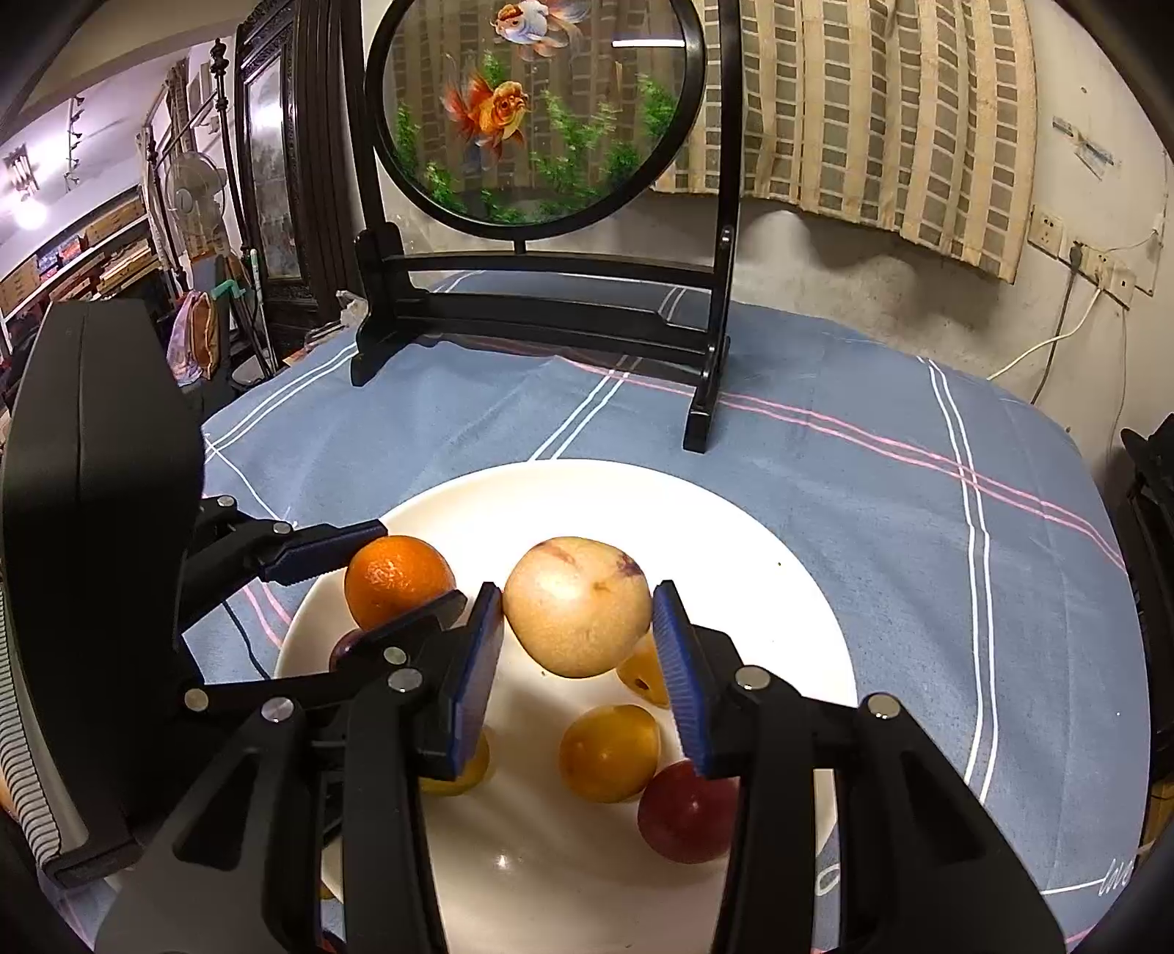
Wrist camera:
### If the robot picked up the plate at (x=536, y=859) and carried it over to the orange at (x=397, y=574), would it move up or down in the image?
up

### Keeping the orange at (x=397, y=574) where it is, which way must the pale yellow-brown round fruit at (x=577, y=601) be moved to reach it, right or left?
left

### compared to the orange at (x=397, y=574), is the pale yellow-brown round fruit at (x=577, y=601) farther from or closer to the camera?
closer

